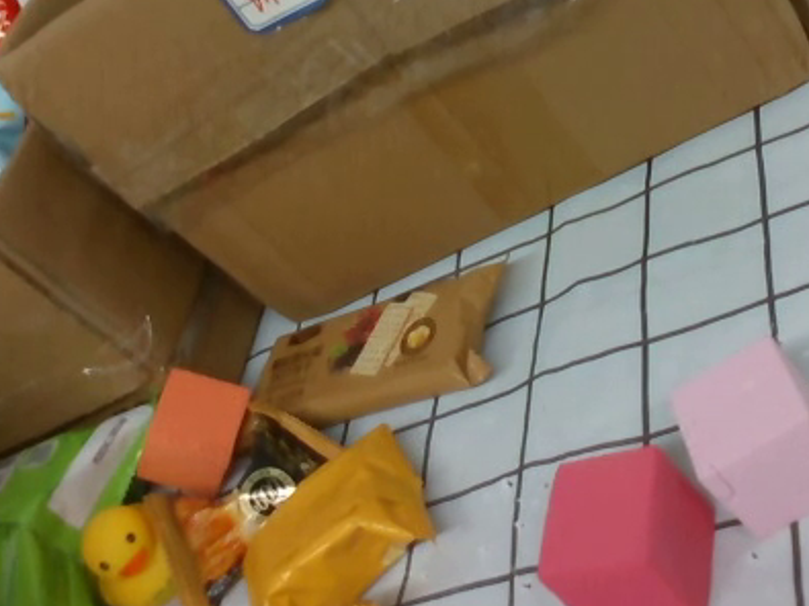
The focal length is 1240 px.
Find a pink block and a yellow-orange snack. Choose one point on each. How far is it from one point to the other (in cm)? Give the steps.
Pink block: at (629, 525), depth ≈ 34.6 cm
Yellow-orange snack: at (351, 518), depth ≈ 42.7 cm
Offset across the image ≈ 8.8 cm
Depth offset = 42.7 - 34.6 = 8.1 cm
Straight-line distance = sqrt(offset across the image^2 + depth offset^2) = sqrt(8.8^2 + 8.1^2) = 12.0 cm
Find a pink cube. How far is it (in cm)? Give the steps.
Location: (767, 443)
Edge pixels: (719, 367), (806, 515)
Span in pixels = sqrt((806 - 719)^2 + (515 - 367)^2) = 172 px
Real span ≈ 4.8 cm
Distance from the camera = focal length * real span / span in pixels = 1240 * 4.8 / 172 = 34.6 cm
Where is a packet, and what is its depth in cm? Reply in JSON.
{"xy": [410, 349], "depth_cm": 49.7}
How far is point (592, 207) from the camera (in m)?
0.51
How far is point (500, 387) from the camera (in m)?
0.47
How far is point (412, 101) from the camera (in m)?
0.49
